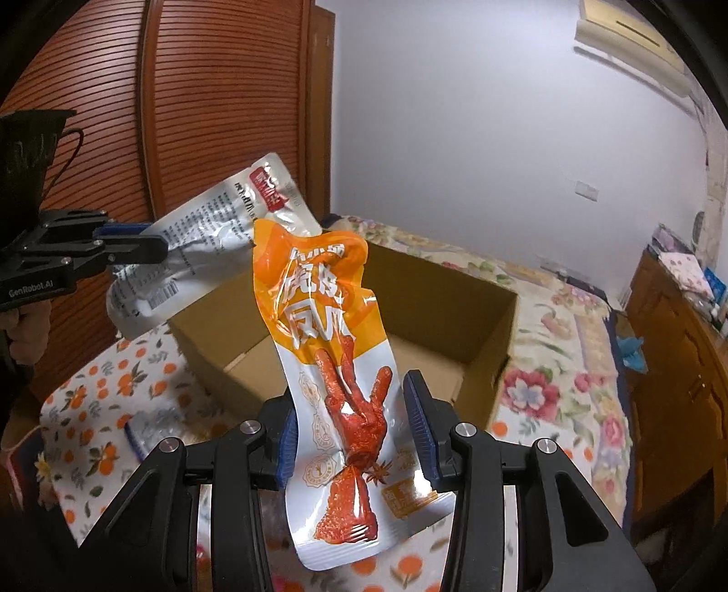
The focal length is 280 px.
Which is further off, the surface at (376, 122) or the cardboard box at (478, 328)?
Answer: Comparing the surface at (376, 122) with the cardboard box at (478, 328), the object at greater depth is the surface at (376, 122).
What's farther from the viewpoint: the orange snack bag at (337, 364) or the silver snack bag at (200, 246)?
Answer: Given the orange snack bag at (337, 364) and the silver snack bag at (200, 246), the farther one from the lens is the silver snack bag.
Depth ordering question: the surface at (383, 490) in front of the surface at (385, 195) relative to the camera?
Answer: Yep
For this image, determine the depth of the surface at (242, 132). In centimeters, please.
Answer: In this image, the depth of the surface at (242, 132) is roughly 81 centimeters.
What distance separates the surface at (246, 95) from the camera? In centimeters, please.
Answer: Relative to the camera, the surface at (246, 95) sits at a depth of 74 centimeters.
What is the distance between the silver snack bag at (200, 246) and the orange snack bag at (337, 364), measured point to point? In centimeters, please.
Answer: As the crow flies, the silver snack bag at (200, 246) to the orange snack bag at (337, 364) is 12 centimeters.
